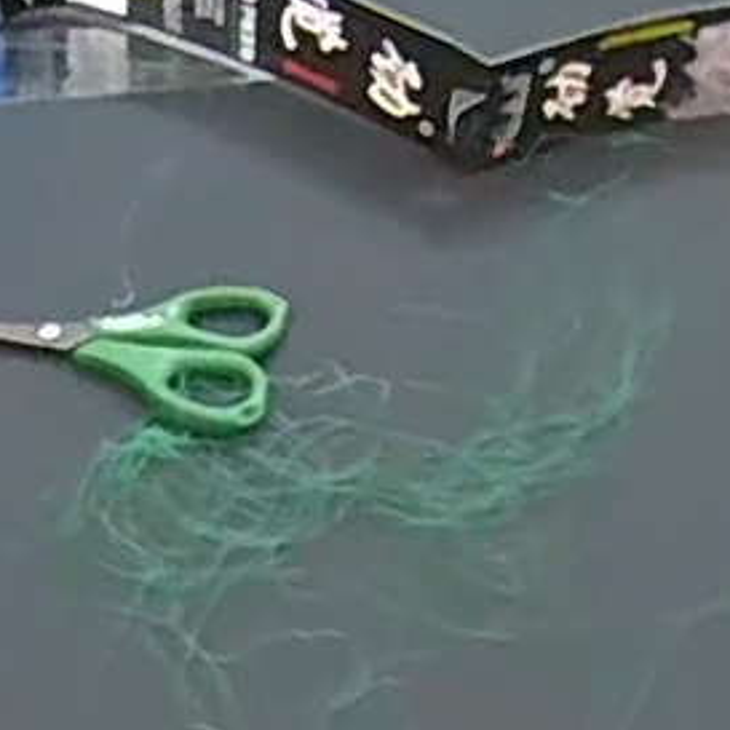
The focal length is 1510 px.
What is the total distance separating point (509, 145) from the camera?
0.559 metres

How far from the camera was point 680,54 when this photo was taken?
0.575 meters

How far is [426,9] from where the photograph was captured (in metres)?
0.933

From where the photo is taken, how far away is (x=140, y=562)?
0.409m

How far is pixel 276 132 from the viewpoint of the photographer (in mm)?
575

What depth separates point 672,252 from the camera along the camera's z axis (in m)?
0.529

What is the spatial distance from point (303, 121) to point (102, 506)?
0.686 ft

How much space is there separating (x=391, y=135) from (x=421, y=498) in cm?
18.9

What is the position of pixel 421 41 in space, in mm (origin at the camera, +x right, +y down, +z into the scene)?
(20, -112, 547)

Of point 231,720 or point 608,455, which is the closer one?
point 231,720

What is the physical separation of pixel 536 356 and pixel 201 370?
0.107m

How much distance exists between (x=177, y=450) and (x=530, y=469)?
0.104 m

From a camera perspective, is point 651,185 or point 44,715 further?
point 651,185

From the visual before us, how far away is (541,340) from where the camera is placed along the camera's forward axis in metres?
0.495

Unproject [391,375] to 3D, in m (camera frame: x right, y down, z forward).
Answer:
(0.008, 0.004, 0.475)

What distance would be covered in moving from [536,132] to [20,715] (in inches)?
11.69

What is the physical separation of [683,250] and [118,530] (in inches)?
8.99

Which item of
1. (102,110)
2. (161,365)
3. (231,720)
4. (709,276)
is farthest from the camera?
(102,110)

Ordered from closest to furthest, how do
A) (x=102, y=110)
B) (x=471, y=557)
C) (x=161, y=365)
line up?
(x=471, y=557) → (x=161, y=365) → (x=102, y=110)

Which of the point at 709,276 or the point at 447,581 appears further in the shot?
the point at 709,276

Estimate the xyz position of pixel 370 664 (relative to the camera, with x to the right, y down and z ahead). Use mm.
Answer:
(1, 79, 392)

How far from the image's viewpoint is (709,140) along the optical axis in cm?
59.0

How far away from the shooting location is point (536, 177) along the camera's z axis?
56.0 centimetres
